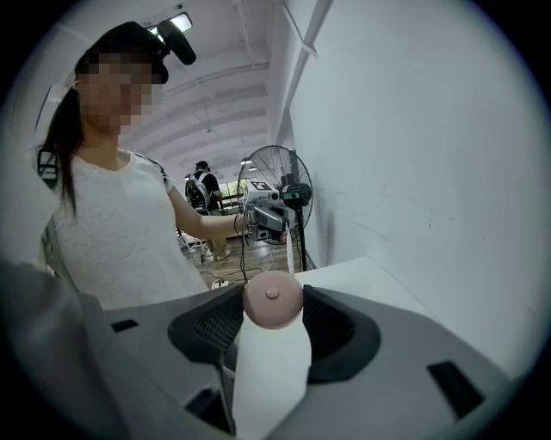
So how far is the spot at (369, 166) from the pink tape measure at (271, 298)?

Estimated: 60.7 centimeters.

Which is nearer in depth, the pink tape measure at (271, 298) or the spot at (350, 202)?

The pink tape measure at (271, 298), it seems.

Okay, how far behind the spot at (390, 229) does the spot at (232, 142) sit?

The spot at (232, 142) is farther by 316.9 centimeters.

